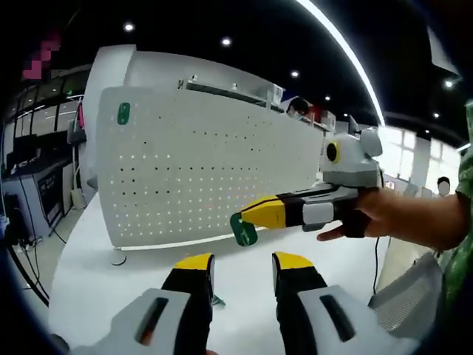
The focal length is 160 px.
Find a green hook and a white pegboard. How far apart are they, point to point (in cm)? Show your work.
Green hook: at (243, 229), depth ≈ 16.8 cm
White pegboard: at (207, 170), depth ≈ 35.1 cm
Difference in the image plane ≈ 11.1 cm
Depth difference = 35.1 - 16.8 = 18.3 cm
Distance = sqrt(difference in the image plane^2 + depth difference^2) = sqrt(11.1^2 + 18.3^2) = 21.4 cm
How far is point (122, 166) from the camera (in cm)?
24.7
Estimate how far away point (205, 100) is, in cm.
29.9
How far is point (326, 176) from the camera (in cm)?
19.4
